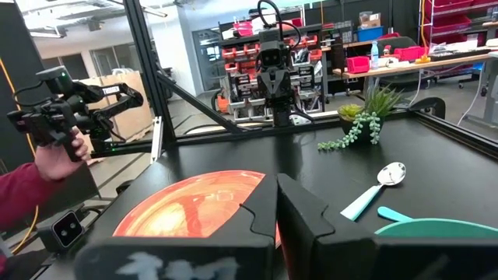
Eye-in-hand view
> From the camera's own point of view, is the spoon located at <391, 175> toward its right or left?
Right
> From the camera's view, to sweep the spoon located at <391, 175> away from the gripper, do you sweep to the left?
No
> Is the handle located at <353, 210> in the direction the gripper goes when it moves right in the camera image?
Yes
